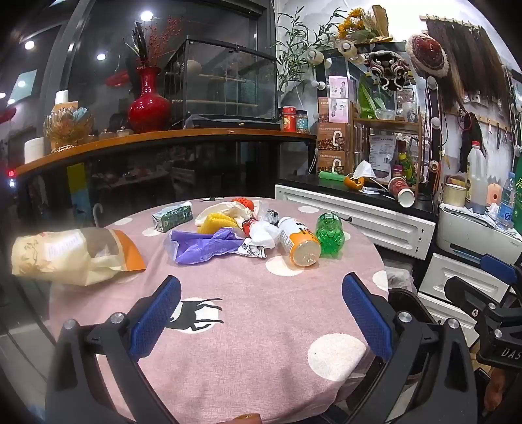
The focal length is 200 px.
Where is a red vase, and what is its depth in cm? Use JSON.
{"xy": [148, 104], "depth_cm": 72.3}
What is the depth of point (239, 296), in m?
0.275
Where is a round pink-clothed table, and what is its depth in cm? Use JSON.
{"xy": [248, 326], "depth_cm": 22.1}
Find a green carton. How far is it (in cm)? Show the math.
Location: (173, 219)
Edge pixels: (168, 206), (178, 226)
Size in the image = sqrt((178 - 168)^2 + (226 - 206)^2) = 22 px
Actual size ≈ 5.9 cm
Depth = focal length * actual size / size in the image = 200 * 5.9 / 22 = 53.6 cm
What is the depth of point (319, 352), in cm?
18.0
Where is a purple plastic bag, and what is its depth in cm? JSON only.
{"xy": [202, 245], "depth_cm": 35.0}
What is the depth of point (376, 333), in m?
0.064
